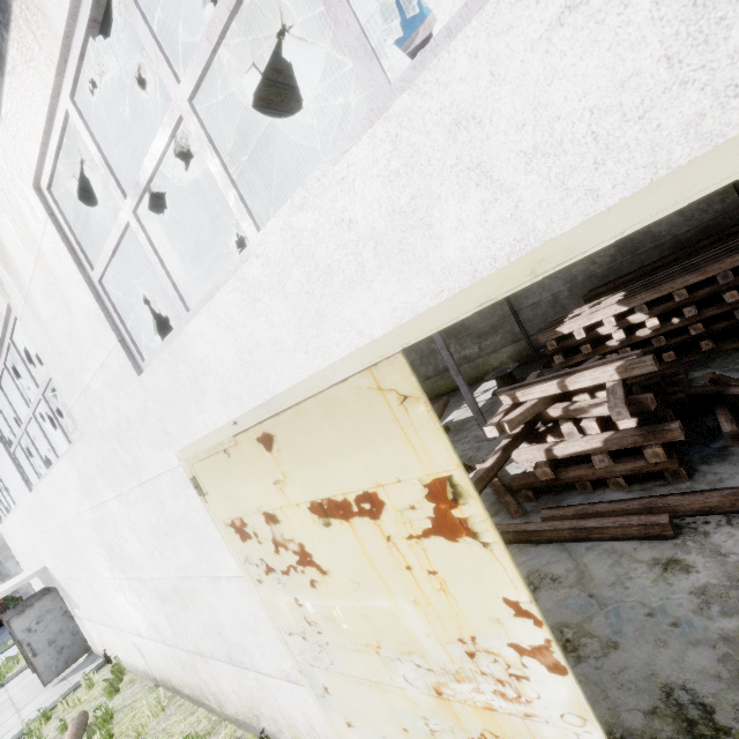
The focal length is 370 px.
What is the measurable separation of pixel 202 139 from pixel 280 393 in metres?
1.65

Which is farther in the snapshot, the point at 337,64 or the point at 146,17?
the point at 337,64

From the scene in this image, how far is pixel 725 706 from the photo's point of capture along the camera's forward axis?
304cm

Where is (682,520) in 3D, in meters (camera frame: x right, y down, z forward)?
(4.20, 2.02, 4.95)

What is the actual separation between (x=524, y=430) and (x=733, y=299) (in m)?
5.79

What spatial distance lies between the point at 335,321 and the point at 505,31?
1.38m

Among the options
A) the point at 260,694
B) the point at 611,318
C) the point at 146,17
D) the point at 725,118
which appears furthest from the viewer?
the point at 611,318

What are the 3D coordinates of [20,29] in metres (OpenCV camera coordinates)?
(-2.69, -2.62, 2.85)

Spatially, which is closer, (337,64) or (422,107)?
(422,107)

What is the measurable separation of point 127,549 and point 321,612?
4348mm

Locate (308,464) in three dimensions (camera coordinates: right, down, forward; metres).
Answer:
(-0.42, 0.66, 2.58)

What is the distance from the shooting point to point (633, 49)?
1.13 meters

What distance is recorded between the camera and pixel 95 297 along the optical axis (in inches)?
143

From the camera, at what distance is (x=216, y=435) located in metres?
3.13

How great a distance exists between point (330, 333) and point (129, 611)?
26.6ft

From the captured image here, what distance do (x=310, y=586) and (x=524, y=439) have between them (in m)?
5.84

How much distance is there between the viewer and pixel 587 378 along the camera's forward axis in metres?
6.44

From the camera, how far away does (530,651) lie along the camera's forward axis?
204 centimetres

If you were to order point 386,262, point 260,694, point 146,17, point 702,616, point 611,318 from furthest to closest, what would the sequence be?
point 611,318, point 260,694, point 702,616, point 146,17, point 386,262

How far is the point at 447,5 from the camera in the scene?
6.38 metres

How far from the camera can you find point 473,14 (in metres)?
1.36

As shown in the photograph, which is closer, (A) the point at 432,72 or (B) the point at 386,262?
(A) the point at 432,72

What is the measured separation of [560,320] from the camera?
469 inches
